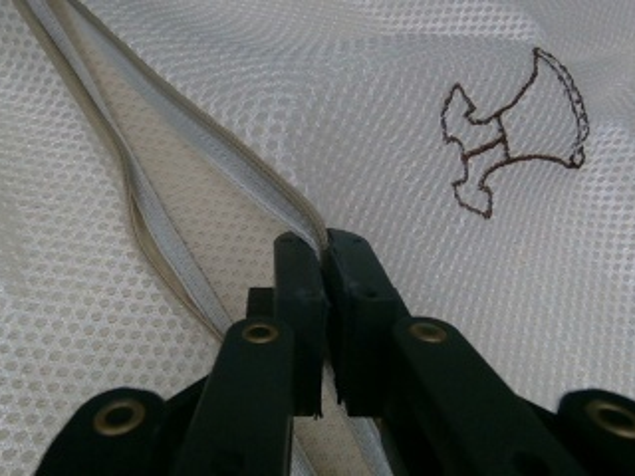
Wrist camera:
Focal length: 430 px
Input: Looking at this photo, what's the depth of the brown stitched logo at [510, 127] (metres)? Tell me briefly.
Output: I'd say 0.160 metres.
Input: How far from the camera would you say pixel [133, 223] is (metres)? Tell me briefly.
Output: Roughly 0.130 metres.
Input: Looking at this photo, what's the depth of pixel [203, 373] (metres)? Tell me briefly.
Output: 0.120 metres.
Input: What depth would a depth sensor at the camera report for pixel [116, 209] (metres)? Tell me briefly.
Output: The depth is 0.132 metres.
